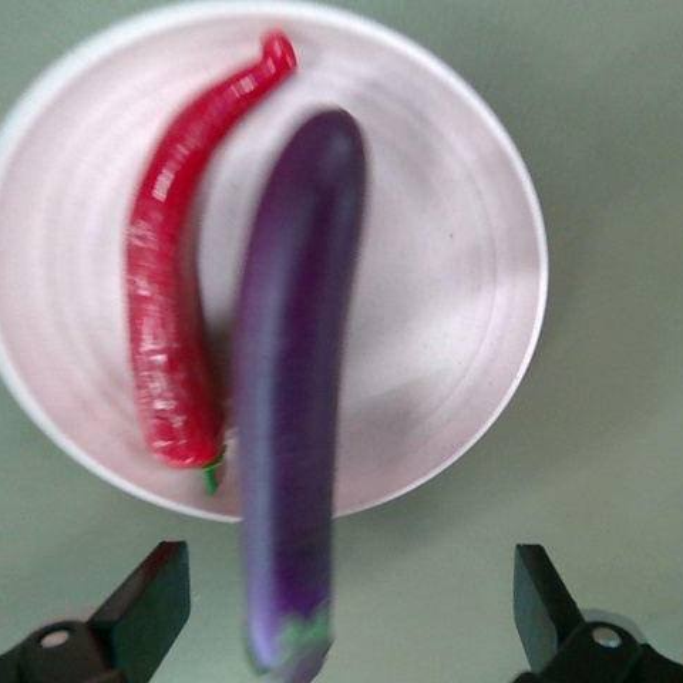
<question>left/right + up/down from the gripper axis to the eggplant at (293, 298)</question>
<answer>In the gripper's own frame, pointing the fingers straight at the eggplant at (293, 298) calls for a shift of 20 mm to the left and 77 mm up.</answer>
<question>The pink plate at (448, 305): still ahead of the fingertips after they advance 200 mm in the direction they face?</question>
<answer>no</answer>
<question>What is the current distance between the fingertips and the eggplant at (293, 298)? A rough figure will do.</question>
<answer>The distance separating the eggplant at (293, 298) from the fingertips is 81 mm.</answer>
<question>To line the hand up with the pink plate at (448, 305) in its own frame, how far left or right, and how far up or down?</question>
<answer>The in-plane displacement from the gripper axis to the pink plate at (448, 305) amounts to 36 mm to the right and 74 mm up.</answer>
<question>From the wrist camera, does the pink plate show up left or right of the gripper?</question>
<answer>To grasp the pink plate, the jaws have to slide right.</answer>
